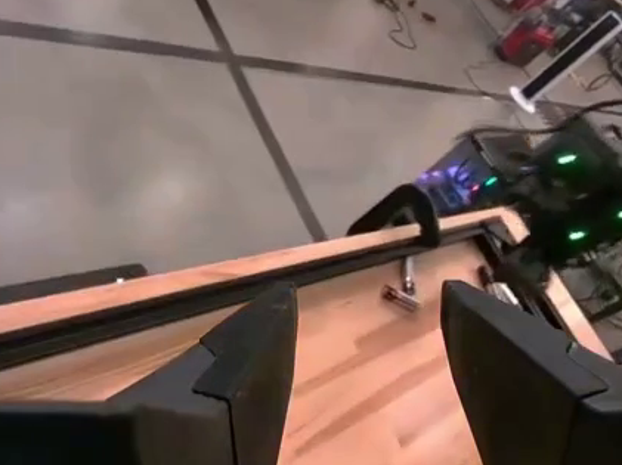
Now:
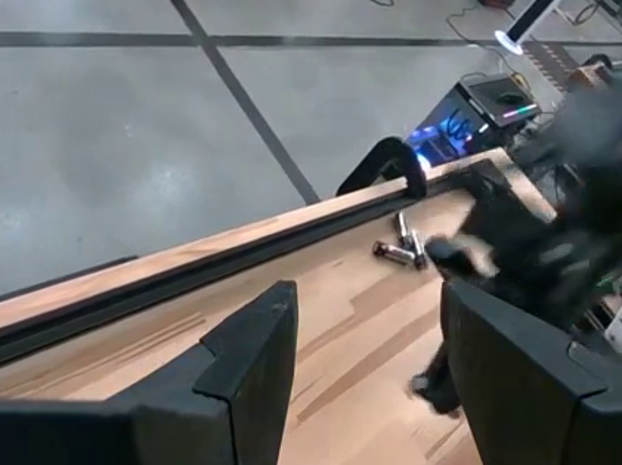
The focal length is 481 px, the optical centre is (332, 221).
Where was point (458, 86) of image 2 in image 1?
[471, 137]
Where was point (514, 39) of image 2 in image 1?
[528, 97]
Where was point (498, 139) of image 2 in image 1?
[504, 193]
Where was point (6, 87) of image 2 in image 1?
[33, 79]
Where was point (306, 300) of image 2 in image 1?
[312, 334]
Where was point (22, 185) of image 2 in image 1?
[34, 176]
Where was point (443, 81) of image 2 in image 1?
[456, 129]
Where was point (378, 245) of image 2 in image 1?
[388, 290]
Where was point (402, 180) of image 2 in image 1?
[415, 228]
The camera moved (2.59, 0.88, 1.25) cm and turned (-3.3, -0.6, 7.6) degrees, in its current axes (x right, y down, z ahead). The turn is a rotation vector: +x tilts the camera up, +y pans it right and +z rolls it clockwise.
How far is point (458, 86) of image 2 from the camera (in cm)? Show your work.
Same point in image 1: (471, 137)
Lens distortion: small
Without the rotation = (471, 137) rotated by (3.3, 0.6, -7.6) degrees = (464, 90)
Disparity in x = 464 - 458 = 6 px, too small to triangulate
Estimated depth ≈ 178.0 cm
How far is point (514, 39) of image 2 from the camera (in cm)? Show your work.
Same point in image 1: (528, 97)
Lens distortion: small
Without the rotation = (528, 97) rotated by (3.3, 0.6, -7.6) degrees = (517, 41)
Disparity in x = 517 - 514 = 3 px, too small to triangulate
Estimated depth ≈ 401.8 cm
